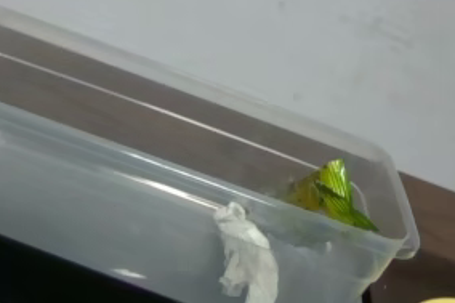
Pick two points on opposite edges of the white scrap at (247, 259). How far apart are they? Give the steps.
Physical size ≈ 2.6 cm
Edges: (226, 261), (272, 257)
Apparent size = √((272 - 226)² + (261 - 257)²) = 46 px
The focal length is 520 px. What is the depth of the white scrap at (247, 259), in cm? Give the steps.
Distance = focal length · physical size / apparent size = 520 · 2.6 / 46 = 29.4 cm
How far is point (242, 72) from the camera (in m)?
0.583
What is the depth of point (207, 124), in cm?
38.6
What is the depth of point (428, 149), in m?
0.598
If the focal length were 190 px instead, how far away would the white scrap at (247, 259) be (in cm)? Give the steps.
Distance = focal length · physical size / apparent size = 190 · 2.6 / 46 = 10.7 cm
